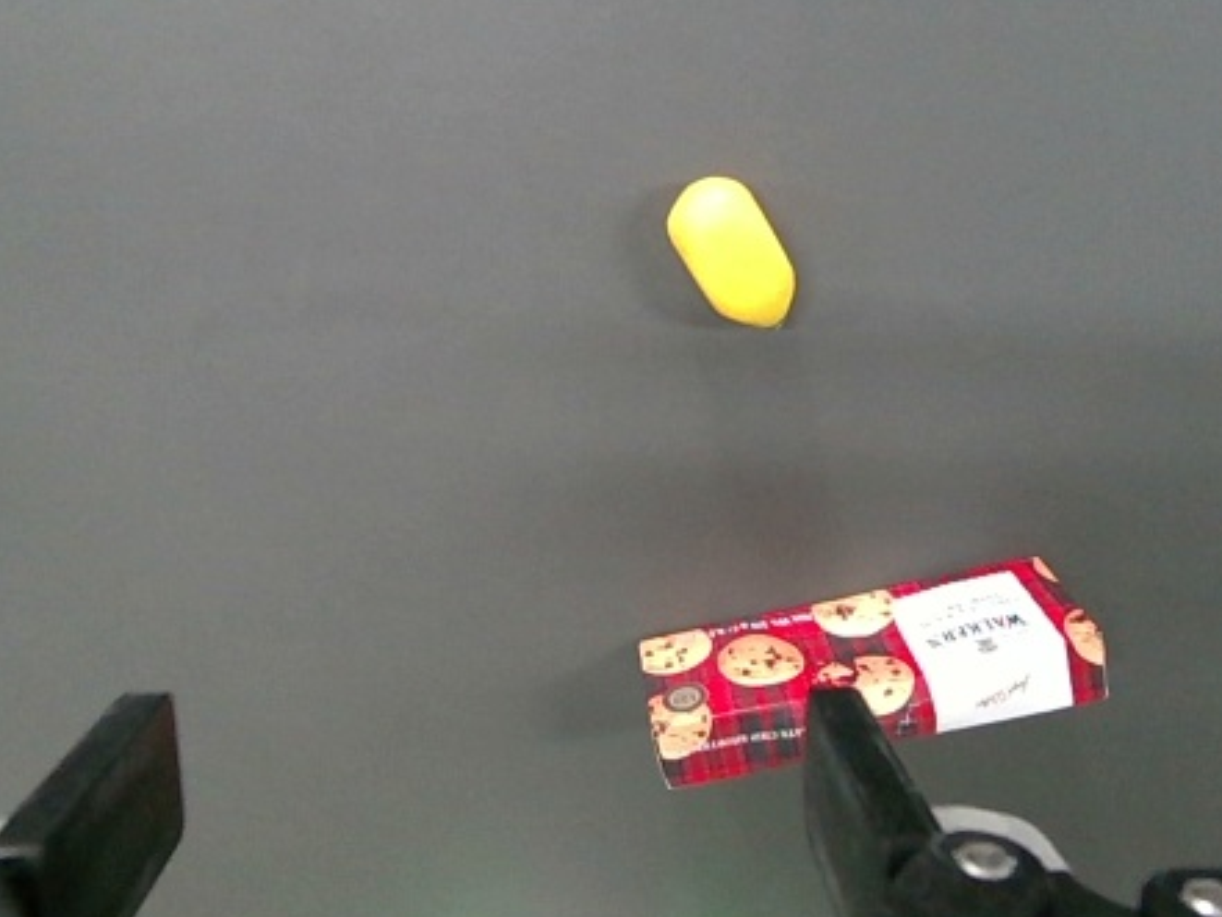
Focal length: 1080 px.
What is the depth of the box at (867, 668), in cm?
60.8
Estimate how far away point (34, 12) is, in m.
0.546
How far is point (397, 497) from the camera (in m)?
0.609
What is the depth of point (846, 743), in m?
0.123
